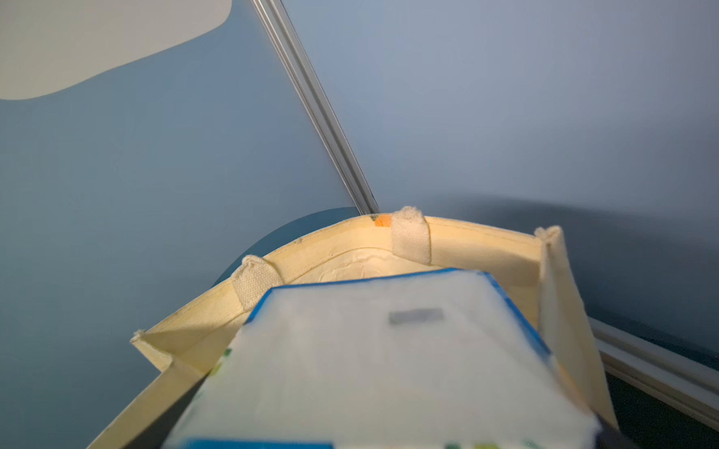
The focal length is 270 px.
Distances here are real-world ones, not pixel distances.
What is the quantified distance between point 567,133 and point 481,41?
10.6 centimetres

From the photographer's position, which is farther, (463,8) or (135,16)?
(135,16)

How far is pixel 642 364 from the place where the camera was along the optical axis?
0.252 m

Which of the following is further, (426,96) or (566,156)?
(426,96)

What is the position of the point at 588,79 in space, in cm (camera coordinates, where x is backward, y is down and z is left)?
(-19.6, -10.2, -17.2)

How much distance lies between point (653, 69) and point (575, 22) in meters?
0.057

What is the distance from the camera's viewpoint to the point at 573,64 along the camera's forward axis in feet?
0.648

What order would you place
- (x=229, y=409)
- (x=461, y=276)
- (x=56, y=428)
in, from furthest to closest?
(x=56, y=428)
(x=461, y=276)
(x=229, y=409)

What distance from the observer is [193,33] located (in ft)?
1.272

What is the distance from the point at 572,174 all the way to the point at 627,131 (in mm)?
53

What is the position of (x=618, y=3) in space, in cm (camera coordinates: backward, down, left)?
(-16.3, -13.1, -16.4)

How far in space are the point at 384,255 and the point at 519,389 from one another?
16.7 cm

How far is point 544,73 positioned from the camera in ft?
0.705

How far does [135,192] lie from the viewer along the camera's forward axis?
1.313 feet

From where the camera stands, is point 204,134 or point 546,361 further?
point 204,134

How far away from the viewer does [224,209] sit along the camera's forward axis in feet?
1.539

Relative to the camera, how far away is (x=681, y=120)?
17.1cm

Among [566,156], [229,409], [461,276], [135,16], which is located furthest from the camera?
[135,16]

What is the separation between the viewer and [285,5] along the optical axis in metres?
0.409

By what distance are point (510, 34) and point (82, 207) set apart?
530 mm

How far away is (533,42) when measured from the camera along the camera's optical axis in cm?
20.8

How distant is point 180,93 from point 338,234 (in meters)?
0.341

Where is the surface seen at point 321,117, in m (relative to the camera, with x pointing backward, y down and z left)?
(-0.484, -0.178, 0.066)
